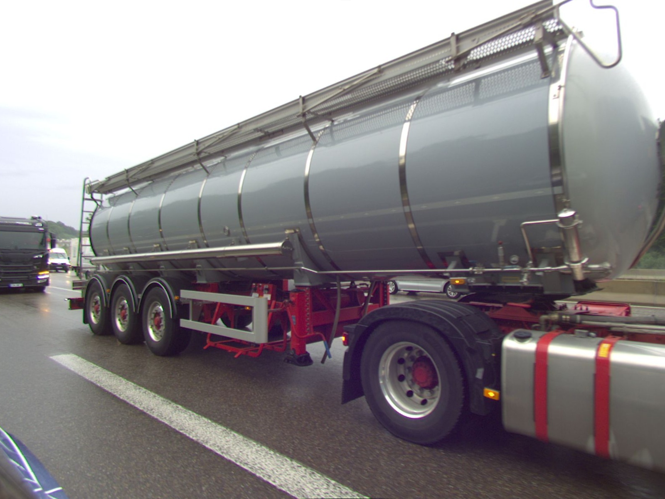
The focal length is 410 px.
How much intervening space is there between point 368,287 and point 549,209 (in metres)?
3.41

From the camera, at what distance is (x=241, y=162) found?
5.88 metres

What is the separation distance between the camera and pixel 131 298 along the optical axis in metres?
6.96

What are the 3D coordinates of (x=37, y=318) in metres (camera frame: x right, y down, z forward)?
(-7.36, 1.67, 10.66)

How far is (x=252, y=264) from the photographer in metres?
5.58

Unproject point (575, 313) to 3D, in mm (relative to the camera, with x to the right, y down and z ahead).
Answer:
(2325, 597, 3891)

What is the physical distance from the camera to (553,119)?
111 inches

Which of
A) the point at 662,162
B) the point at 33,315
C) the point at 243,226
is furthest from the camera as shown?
the point at 33,315

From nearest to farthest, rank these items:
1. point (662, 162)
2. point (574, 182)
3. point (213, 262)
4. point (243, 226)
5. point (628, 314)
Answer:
1. point (574, 182)
2. point (662, 162)
3. point (628, 314)
4. point (243, 226)
5. point (213, 262)

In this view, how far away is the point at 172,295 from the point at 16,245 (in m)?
18.4

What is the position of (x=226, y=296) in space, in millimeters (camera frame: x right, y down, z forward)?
(-1773, 764, 7025)

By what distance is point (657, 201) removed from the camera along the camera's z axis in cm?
305

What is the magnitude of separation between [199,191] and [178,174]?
1417 mm

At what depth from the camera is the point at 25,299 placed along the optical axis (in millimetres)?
16141

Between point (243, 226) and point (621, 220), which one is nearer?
point (621, 220)

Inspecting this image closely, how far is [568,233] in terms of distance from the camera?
9.71 feet

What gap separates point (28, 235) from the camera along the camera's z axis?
19.3 m

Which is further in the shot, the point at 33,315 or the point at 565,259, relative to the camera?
the point at 33,315

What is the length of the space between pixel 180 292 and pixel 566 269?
4994 mm

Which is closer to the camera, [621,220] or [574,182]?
[574,182]

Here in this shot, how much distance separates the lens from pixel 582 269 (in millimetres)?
2895

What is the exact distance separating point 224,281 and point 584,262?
558 centimetres

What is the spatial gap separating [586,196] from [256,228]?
3.62 m
